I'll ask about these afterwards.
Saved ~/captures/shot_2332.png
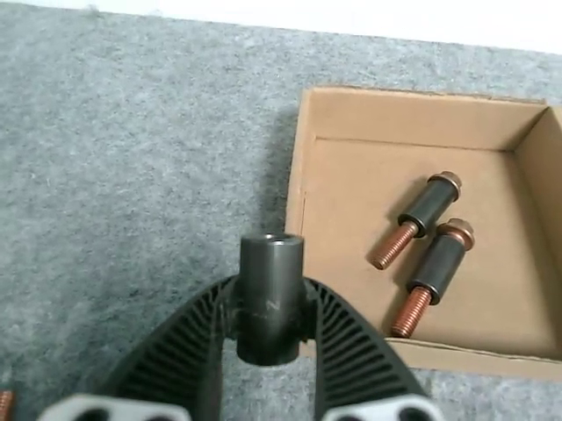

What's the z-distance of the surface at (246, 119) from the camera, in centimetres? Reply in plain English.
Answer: Its depth is about 29.2 cm.
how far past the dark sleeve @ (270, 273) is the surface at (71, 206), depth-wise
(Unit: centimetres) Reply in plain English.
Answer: It's 13.0 cm farther away.
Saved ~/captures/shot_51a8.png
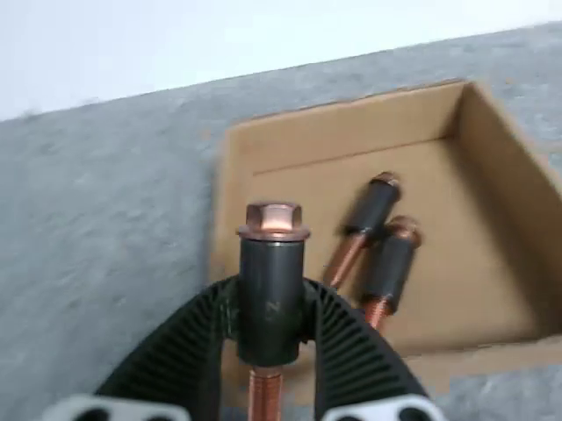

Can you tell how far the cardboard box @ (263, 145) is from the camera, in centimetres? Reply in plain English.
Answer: Somewhere near 25.4 cm.
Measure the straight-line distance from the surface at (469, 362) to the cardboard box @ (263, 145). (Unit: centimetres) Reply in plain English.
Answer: 16.9 cm or so.
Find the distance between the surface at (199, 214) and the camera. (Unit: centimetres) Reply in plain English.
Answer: Close to 26.2 cm.
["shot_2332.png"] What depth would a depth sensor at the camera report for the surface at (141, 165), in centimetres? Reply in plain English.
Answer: Maybe 26.3 cm.
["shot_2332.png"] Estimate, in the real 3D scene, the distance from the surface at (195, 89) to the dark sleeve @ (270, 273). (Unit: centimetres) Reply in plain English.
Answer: Just about 24.1 cm.
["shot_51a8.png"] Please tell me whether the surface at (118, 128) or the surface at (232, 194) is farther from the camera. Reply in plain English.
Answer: It's the surface at (118, 128).
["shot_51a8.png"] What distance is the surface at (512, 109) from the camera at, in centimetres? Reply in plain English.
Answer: Estimated at 28.2 cm.
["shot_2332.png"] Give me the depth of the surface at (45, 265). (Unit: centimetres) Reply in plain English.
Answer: About 21.7 cm from the camera.
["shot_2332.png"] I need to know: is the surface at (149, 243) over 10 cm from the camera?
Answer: Yes.
